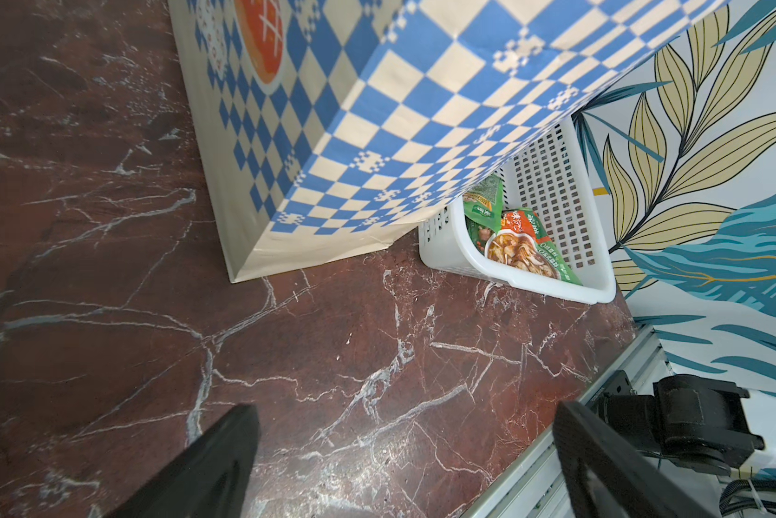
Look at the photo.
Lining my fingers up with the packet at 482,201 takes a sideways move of 9.9 cm right.
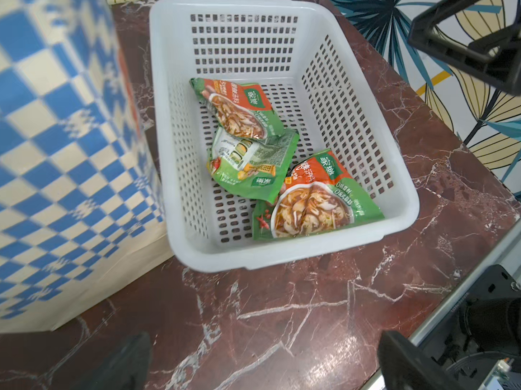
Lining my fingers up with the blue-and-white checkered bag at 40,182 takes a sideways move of 9.8 cm left.
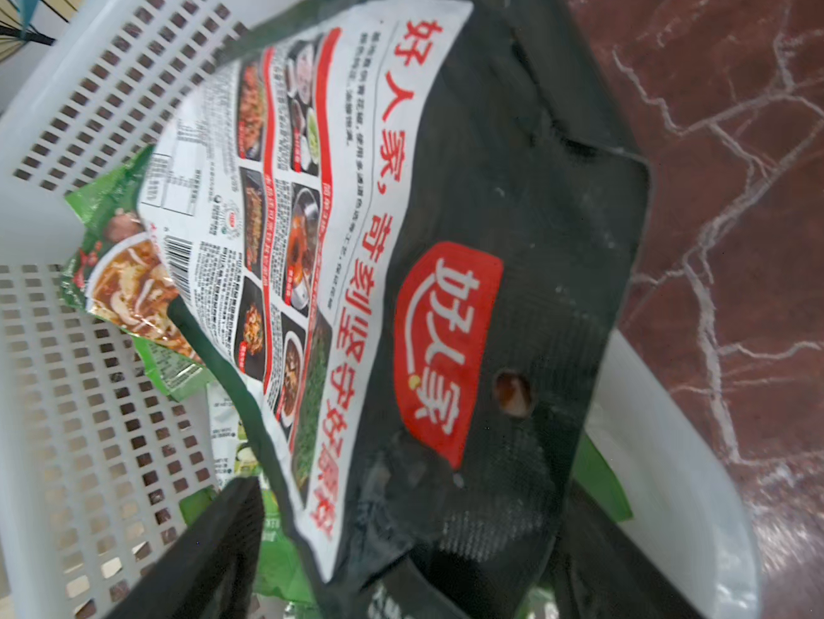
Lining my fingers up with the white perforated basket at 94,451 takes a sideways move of 17.0 cm left.
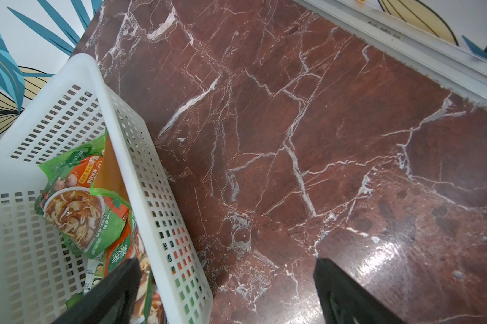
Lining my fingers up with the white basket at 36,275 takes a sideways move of 26.6 cm left.
